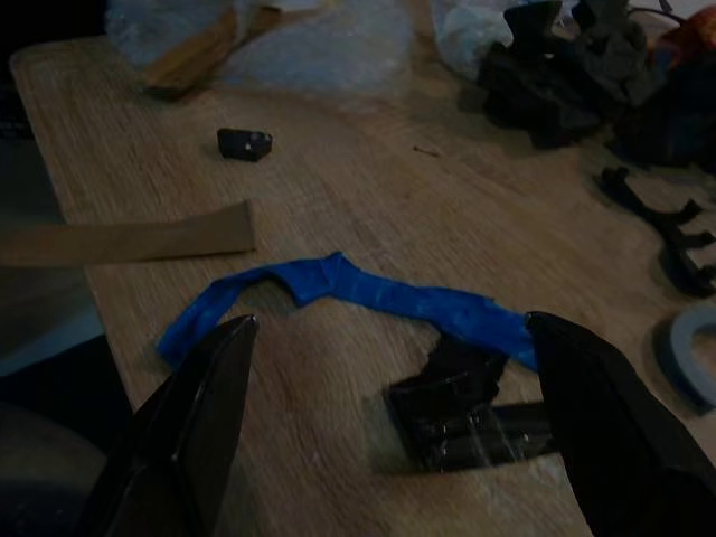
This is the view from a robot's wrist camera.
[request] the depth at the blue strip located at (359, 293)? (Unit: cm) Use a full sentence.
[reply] In this image, the depth of the blue strip located at (359, 293) is roughly 21.9 cm.
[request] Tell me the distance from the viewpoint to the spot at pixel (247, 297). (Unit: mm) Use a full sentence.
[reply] From the viewpoint of this photo, the spot at pixel (247, 297) is 210 mm away.
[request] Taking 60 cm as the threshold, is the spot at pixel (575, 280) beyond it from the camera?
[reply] no
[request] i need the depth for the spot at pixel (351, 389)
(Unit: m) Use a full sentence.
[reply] The range from the camera to the spot at pixel (351, 389) is 0.186 m.
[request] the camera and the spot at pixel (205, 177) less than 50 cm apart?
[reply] yes
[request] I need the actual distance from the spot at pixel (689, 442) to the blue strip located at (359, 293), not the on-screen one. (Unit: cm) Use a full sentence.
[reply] The distance of the spot at pixel (689, 442) from the blue strip located at (359, 293) is about 16.1 cm.
